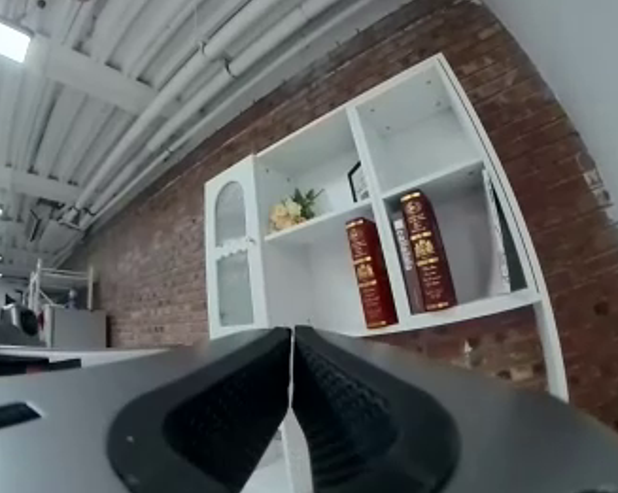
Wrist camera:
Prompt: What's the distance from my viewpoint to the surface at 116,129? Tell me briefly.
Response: It's 2.00m away.

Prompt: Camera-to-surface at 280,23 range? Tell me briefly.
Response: 1.03m, roughly.

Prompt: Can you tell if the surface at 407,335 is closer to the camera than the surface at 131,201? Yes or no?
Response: Yes.

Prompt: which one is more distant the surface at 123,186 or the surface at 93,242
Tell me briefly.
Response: I'd go with the surface at 93,242.

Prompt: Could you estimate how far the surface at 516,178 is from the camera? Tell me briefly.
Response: Around 0.76m.

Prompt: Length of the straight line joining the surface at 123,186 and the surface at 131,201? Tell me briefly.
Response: Looks like 0.38m.

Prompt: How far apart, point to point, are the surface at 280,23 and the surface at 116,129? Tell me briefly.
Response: They're about 1.82m apart.

